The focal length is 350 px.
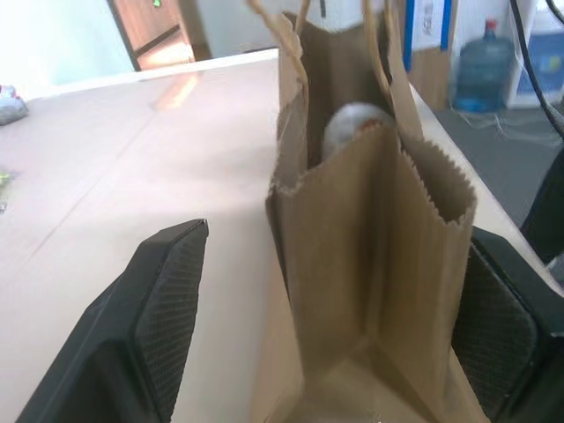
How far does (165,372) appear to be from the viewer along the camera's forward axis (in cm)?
6.5

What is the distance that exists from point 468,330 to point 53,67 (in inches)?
42.61

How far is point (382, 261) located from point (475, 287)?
2.2 centimetres

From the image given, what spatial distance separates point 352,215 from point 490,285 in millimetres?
30

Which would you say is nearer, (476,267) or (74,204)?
(476,267)

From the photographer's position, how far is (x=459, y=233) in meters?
0.062

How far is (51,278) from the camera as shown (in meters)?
0.274

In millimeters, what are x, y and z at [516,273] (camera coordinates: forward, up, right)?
(64, -12, 44)

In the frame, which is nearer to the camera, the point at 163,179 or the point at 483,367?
the point at 483,367

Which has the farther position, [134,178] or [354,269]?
[134,178]

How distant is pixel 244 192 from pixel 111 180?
17.2cm

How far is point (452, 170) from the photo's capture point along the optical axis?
2.55 inches

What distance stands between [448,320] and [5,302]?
315 millimetres

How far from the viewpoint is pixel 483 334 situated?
68mm

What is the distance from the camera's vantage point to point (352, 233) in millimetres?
80

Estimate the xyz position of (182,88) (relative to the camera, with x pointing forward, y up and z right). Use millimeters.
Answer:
(640, 229, -185)

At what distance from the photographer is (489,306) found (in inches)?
2.59

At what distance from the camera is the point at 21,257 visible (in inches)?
11.91

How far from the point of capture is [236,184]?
0.338 metres

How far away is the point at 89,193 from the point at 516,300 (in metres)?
0.404

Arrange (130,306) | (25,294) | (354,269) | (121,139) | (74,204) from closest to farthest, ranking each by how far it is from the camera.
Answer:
1. (130,306)
2. (354,269)
3. (25,294)
4. (74,204)
5. (121,139)

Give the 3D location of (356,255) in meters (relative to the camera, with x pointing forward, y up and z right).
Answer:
(0.084, -0.010, 0.018)

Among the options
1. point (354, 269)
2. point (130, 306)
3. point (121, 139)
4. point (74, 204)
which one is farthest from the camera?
point (121, 139)
